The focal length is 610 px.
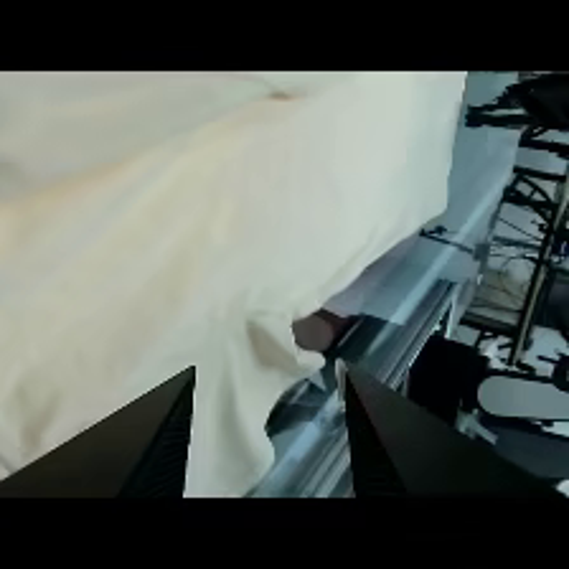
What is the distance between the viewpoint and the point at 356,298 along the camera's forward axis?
648mm

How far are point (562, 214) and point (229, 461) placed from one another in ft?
8.955

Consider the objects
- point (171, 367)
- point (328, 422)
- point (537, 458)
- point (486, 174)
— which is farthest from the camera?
point (537, 458)

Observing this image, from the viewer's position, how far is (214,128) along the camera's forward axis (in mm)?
311

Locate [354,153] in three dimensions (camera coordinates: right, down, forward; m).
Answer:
(0.069, -0.109, 0.474)

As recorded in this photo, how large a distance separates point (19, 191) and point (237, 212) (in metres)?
0.150

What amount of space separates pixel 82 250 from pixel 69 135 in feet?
0.158

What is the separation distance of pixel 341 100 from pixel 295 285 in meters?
0.135

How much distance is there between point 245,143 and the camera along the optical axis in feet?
1.110

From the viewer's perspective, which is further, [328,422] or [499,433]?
[499,433]

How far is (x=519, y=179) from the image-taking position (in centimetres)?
295.6

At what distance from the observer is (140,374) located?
318 mm

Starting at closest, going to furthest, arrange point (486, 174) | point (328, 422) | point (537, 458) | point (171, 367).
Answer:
point (171, 367)
point (328, 422)
point (486, 174)
point (537, 458)

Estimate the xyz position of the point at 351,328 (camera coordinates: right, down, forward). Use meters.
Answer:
(0.093, 0.037, 0.654)

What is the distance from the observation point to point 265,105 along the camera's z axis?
343 mm

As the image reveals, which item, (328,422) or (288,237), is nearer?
(288,237)

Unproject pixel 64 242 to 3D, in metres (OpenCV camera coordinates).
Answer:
(-0.081, -0.021, 0.247)

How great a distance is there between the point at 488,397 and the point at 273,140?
1.872 feet

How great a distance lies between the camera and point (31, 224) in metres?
0.231

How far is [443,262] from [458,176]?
0.126 metres

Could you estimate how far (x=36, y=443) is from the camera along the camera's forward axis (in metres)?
0.268

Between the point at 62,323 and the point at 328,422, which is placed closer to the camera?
the point at 62,323

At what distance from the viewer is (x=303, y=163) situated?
1.329 ft
